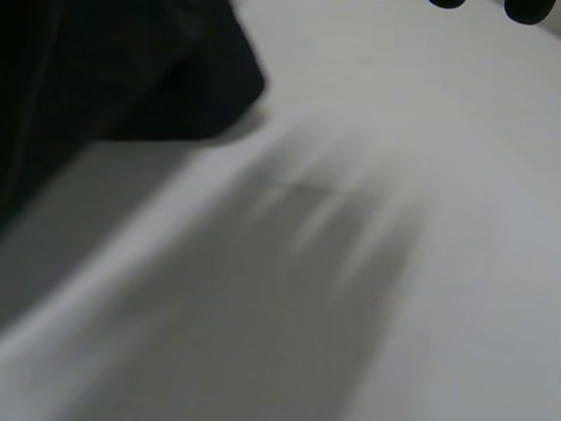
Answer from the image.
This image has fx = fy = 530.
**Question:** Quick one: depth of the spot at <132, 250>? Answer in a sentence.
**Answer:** The distance between the lens and the spot at <132, 250> is 21.1 centimeters.

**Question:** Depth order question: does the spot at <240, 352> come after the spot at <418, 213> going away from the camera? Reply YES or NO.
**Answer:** NO.

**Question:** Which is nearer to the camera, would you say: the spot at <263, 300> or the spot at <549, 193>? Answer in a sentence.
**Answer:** When the spot at <263, 300> and the spot at <549, 193> are compared by distance to the camera, the closer is the spot at <263, 300>.

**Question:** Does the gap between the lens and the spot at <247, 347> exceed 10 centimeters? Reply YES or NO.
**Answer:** YES.

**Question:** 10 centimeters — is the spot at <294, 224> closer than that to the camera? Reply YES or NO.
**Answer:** NO.

